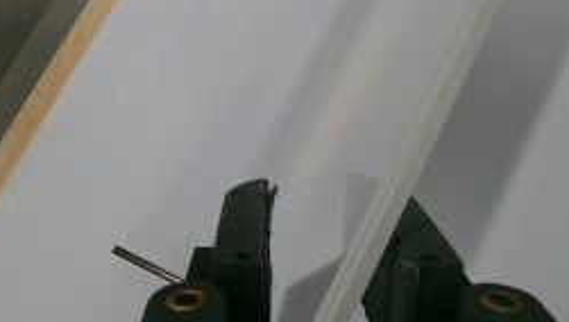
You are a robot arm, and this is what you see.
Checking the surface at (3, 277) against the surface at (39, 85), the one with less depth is the surface at (3, 277).
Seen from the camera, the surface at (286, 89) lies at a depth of 342 mm.
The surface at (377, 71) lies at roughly 322 mm from the camera.
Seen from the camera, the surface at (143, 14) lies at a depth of 426 mm.
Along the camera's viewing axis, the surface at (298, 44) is 354 mm out.
